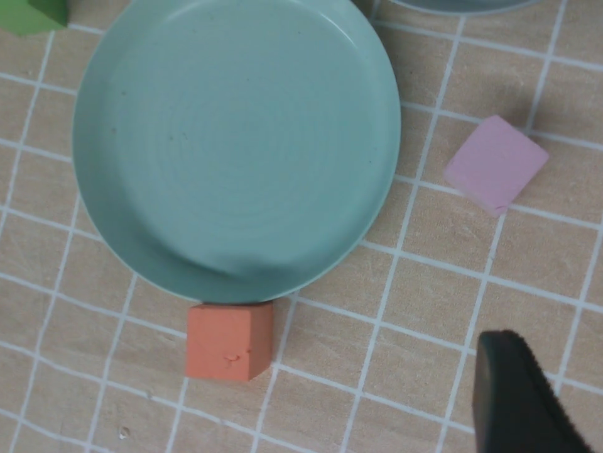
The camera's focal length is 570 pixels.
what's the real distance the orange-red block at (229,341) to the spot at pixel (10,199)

approximately 17.8 cm

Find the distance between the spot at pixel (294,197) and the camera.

approximately 32.0 cm

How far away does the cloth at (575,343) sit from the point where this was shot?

approximately 28.1 cm

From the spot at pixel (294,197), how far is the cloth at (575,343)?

approximately 16.6 cm

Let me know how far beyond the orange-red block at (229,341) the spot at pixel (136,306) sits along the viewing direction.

approximately 5.1 cm

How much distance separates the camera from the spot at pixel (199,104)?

approximately 33.6 cm

